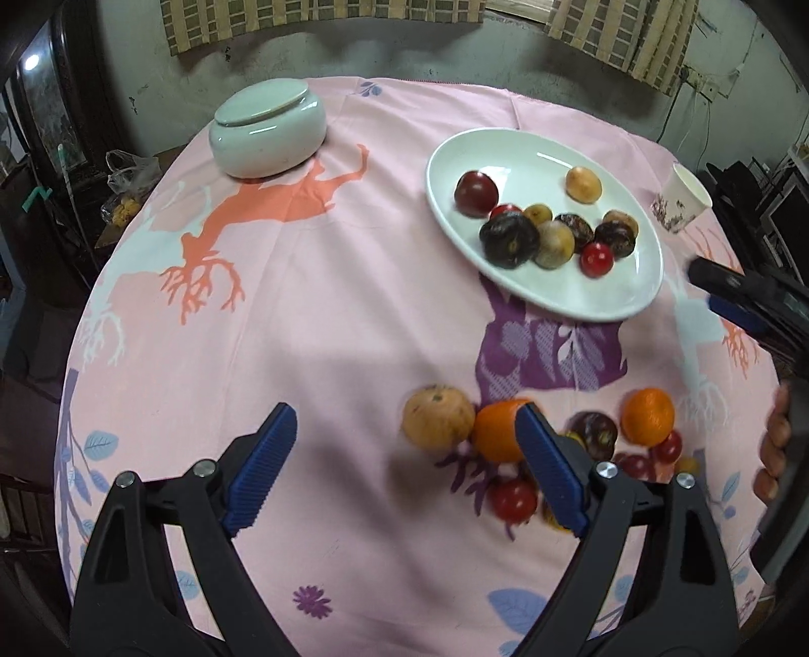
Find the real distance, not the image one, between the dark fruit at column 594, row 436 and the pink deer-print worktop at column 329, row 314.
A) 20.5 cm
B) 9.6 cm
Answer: A)
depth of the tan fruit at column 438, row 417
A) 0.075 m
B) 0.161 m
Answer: B)
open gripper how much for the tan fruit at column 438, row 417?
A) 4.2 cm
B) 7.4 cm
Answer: A)
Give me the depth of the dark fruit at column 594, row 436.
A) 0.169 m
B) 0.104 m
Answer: A)
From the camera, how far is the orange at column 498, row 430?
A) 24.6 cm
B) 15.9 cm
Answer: B)
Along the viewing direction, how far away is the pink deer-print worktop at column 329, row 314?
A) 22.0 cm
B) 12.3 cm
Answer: A)
